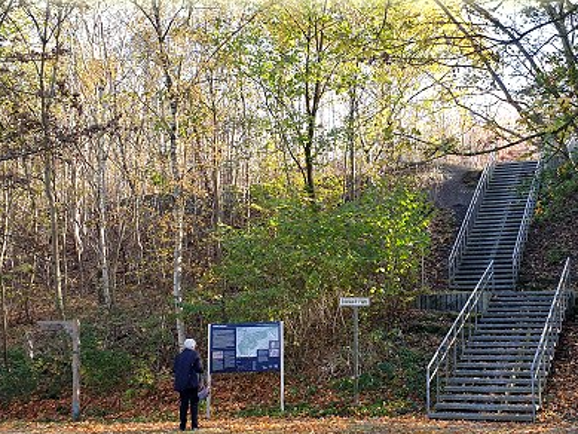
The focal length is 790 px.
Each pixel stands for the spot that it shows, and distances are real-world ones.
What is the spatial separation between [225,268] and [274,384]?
277cm

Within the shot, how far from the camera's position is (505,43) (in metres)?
11.9

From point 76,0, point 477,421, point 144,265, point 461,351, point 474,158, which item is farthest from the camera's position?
point 474,158

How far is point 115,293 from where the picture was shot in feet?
82.0

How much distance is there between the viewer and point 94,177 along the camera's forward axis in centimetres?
2744

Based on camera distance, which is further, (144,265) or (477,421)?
(144,265)

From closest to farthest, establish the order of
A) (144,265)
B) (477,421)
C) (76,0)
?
(477,421) → (76,0) → (144,265)

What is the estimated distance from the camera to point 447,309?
1884cm

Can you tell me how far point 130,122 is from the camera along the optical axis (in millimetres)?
24443

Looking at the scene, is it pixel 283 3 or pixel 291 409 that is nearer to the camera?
pixel 291 409

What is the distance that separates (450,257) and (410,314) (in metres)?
2.86

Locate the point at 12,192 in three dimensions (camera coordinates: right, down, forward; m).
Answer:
(-7.72, -0.69, 23.51)

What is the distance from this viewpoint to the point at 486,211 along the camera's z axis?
23643 millimetres

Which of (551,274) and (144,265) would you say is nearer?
(551,274)

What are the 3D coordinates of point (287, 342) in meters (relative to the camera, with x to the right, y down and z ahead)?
(-0.02, 2.81, 17.83)

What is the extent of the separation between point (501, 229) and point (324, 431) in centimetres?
1219

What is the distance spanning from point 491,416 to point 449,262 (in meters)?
7.68

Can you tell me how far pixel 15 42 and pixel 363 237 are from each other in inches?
328

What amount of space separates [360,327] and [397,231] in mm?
2384

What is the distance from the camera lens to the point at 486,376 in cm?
1509

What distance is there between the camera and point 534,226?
23.9 metres

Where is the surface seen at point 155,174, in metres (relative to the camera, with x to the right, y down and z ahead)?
(-3.13, -1.00, 19.32)

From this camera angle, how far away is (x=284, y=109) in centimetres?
1975
